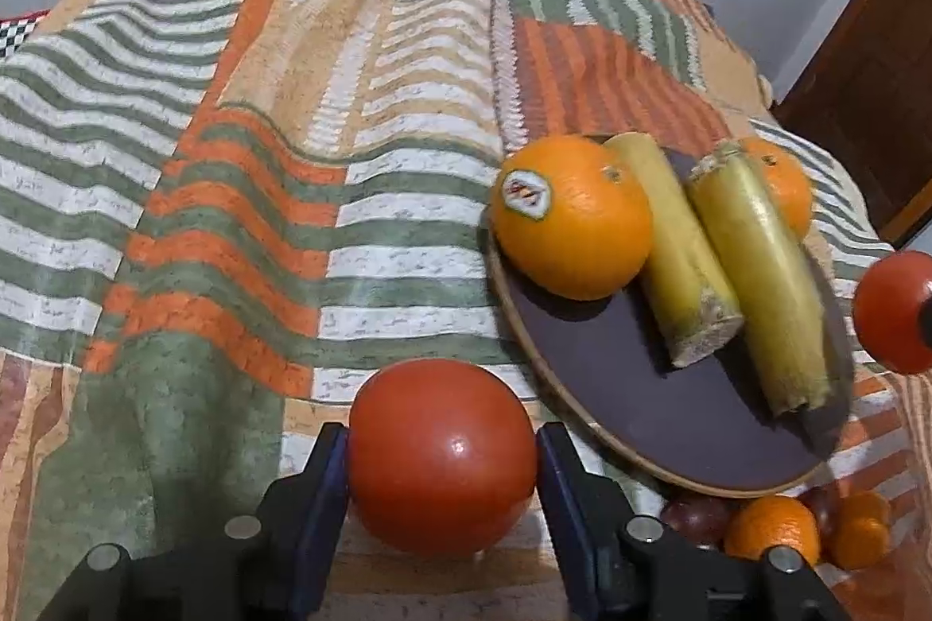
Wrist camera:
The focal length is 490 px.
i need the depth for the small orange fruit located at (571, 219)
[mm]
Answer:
151 millimetres
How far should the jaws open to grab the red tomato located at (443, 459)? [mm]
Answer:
42 millimetres
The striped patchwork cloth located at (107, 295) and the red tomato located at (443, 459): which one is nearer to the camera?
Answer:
The red tomato
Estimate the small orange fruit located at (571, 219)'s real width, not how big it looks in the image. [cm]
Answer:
6.1 centimetres
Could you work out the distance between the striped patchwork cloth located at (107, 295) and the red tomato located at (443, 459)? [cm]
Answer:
13.8 centimetres
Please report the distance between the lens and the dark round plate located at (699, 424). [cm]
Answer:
16.5 centimetres
